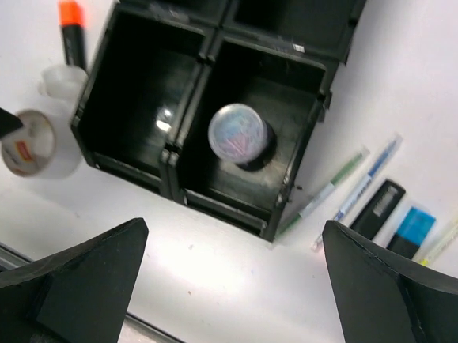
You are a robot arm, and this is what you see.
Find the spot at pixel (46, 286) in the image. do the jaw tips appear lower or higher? Higher
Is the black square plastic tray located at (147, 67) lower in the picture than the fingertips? No
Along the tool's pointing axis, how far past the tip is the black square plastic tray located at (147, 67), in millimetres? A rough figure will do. 282 millimetres
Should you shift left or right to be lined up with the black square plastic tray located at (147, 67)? Left
